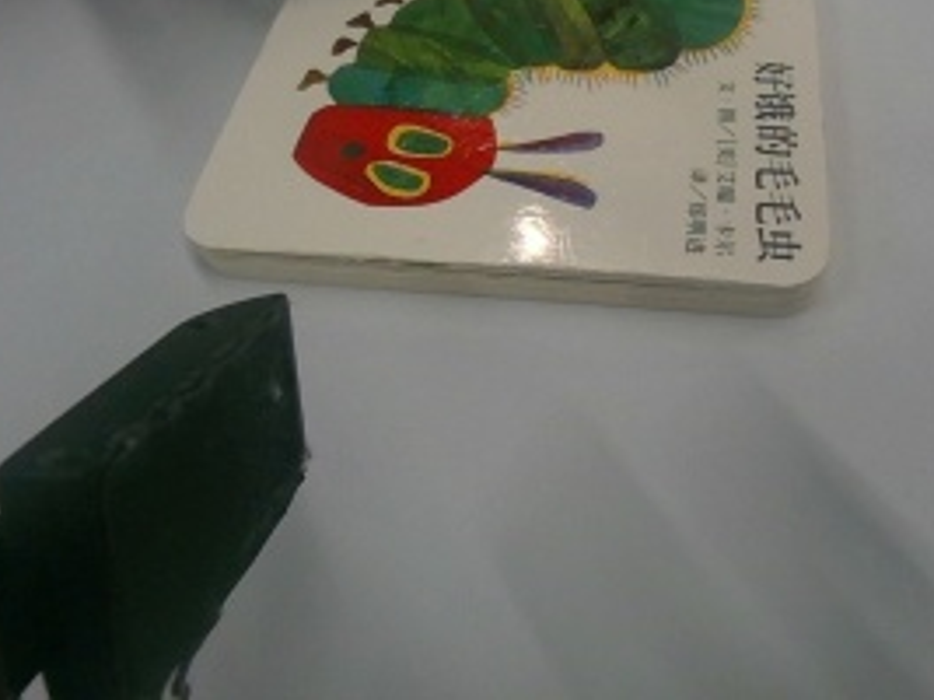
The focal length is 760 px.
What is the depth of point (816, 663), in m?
0.112
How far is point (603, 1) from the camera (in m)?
0.182
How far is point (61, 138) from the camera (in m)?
0.187
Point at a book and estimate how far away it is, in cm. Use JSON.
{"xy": [536, 89], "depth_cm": 16.8}
